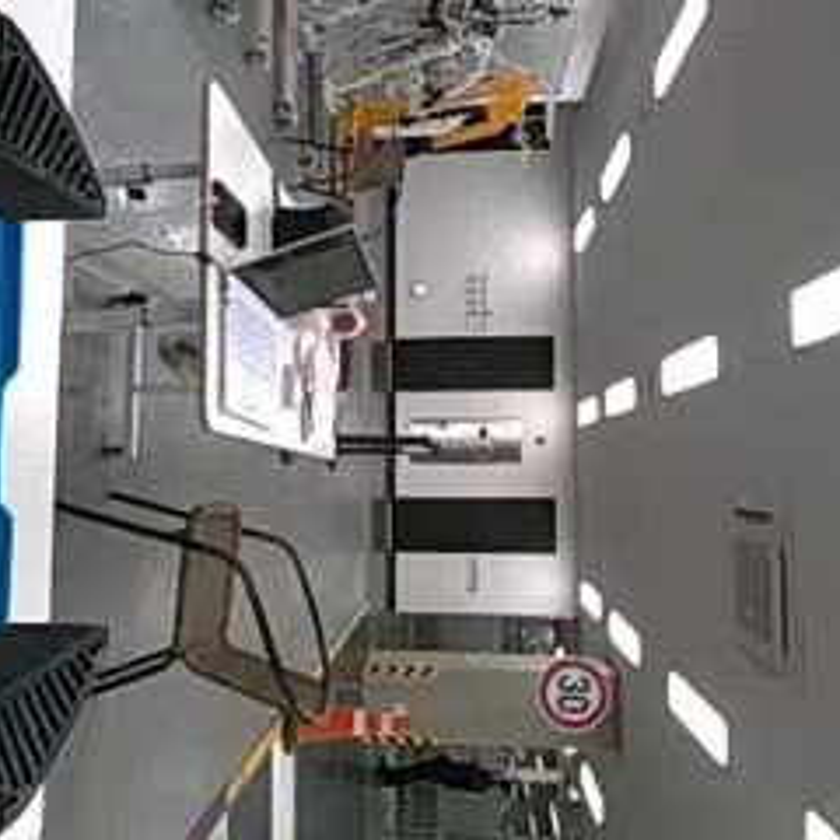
Input: With 12 o'clock as straight ahead, which is closer to the direction of the round sign for a viewer in front of the camera looking back at it: 3 o'clock or 9 o'clock?
1) 3 o'clock 2) 9 o'clock
Output: 2
Input: Should a person facing the camera turn right to look at the round sign?
1) yes 2) no
Output: 2
